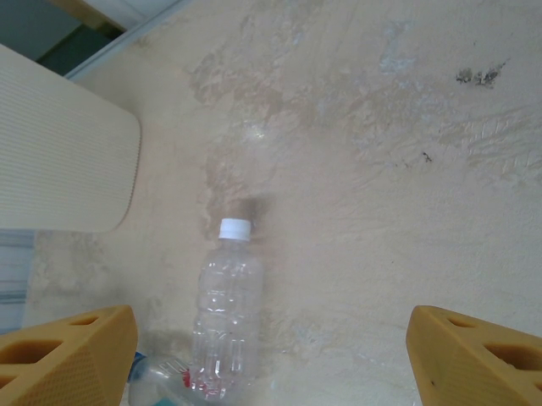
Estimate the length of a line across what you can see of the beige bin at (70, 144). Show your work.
Physical size ≈ 20.2 cm
Opposite edges: (70, 81), (70, 229)
Size in the image = 229 − 81 = 148 px
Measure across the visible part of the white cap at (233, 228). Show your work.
Physical size ≈ 3.0 cm
Opposite edges: (220, 227), (250, 231)
Size in the image = √((250 − 220)² + (231 − 227)²) = 30 px
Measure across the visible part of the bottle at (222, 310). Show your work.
Physical size ≈ 5.9 cm
Opposite edges: (197, 309), (258, 313)
Size in the image = √((258 − 197)² + (313 − 309)²) = 61 px
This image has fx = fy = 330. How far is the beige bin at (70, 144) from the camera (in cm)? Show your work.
Depth = focal length × physical size / size in the image = 330 × 20.2 / 148 = 45.0 cm
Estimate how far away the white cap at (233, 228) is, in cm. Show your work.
Depth = focal length × physical size / size in the image = 330 × 3.0 / 30 = 33.0 cm
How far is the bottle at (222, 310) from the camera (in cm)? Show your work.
Depth = focal length × physical size / size in the image = 330 × 5.9 / 61 = 31.9 cm
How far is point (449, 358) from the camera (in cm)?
7.4
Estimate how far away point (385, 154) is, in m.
0.298
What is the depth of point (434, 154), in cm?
27.5
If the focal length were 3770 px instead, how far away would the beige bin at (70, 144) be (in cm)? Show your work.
Depth = focal length × physical size / size in the image = 3770 × 20.2 / 148 = 514.6 cm
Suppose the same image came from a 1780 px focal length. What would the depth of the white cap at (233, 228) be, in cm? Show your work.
Depth = focal length × physical size / size in the image = 1780 × 3.0 / 30 = 178.0 cm
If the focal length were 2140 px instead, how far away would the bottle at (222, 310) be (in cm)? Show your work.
Depth = focal length × physical size / size in the image = 2140 × 5.9 / 61 = 207.0 cm
